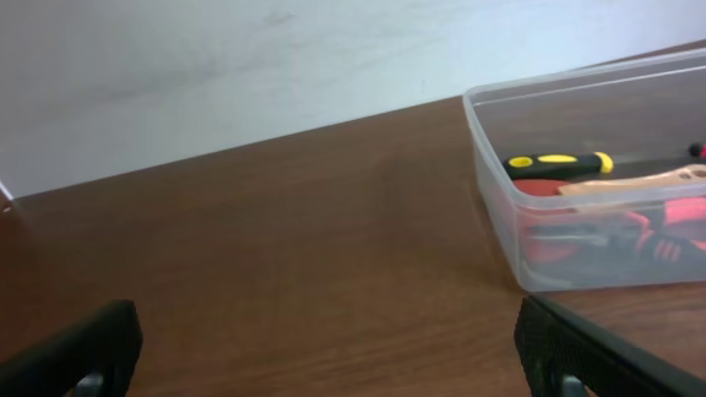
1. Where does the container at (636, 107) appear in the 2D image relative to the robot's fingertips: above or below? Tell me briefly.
In the 2D image, the container at (636, 107) is above the robot's fingertips.
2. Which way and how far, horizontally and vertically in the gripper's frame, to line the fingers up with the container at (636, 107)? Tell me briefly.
Shift 29.7 cm to the right and 3.5 cm down.
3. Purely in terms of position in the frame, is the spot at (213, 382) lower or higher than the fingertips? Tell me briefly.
The spot at (213, 382) is lower in the frame.
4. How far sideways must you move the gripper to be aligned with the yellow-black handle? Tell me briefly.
Roughly 21.5 cm to the right.
